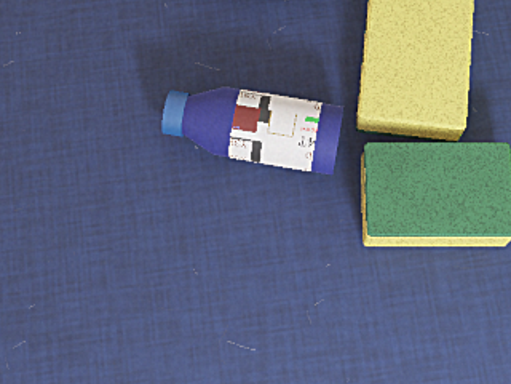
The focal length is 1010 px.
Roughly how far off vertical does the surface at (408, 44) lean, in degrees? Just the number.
90

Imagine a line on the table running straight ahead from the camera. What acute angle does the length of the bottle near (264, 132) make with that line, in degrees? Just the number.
75

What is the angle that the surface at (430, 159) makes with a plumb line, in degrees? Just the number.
90

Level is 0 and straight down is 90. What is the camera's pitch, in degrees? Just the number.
75

